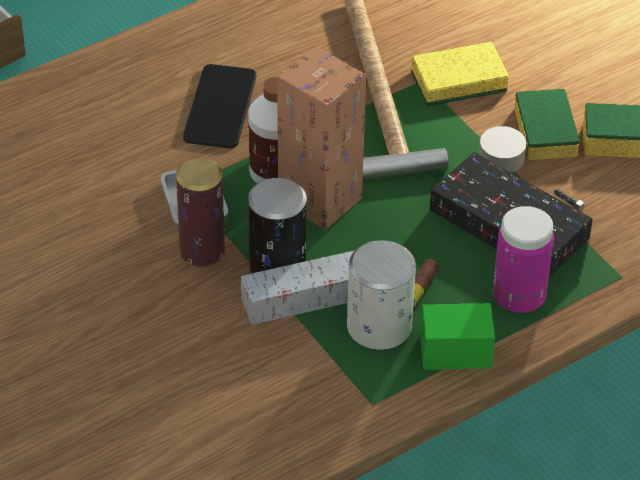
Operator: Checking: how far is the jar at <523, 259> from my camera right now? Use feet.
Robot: 7.6
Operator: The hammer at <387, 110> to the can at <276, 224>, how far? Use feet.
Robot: 1.1
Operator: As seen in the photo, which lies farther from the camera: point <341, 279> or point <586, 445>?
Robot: point <586, 445>
